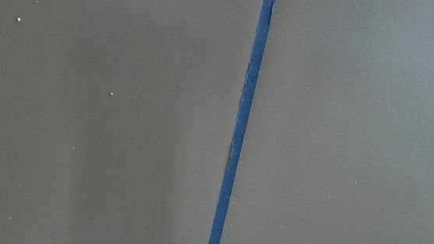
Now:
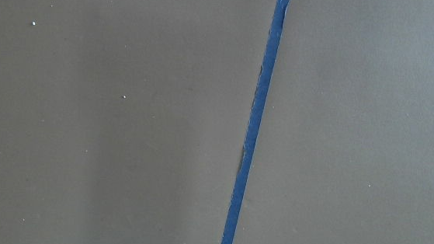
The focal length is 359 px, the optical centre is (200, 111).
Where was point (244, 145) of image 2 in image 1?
[232, 142]
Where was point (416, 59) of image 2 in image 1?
[401, 56]
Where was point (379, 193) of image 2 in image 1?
[365, 189]
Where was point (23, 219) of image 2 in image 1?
[9, 218]
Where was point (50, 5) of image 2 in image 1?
[36, 1]
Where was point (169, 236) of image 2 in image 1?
[157, 233]
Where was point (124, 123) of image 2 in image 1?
[111, 121]
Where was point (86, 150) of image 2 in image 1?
[73, 147]
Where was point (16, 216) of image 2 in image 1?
[2, 215]
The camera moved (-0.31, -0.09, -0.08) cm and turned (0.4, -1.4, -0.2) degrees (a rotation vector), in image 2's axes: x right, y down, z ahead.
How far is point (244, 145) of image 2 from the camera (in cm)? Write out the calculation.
In image 1: (232, 142)
Lens distortion: small
With the camera's turn undone = (232, 142) rotated by (-0.4, 1.4, 0.2) degrees = (241, 145)
Shift in x = 241 − 244 = -3 px, too small to triangulate
Estimated depth ≈ 32.1 cm
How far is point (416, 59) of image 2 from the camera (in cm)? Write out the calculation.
In image 1: (401, 56)
Lens distortion: small
With the camera's turn undone = (401, 56) rotated by (-0.4, 1.4, 0.2) degrees = (413, 59)
Shift in x = 413 − 416 = -3 px, too small to triangulate
Estimated depth ≈ 29.7 cm
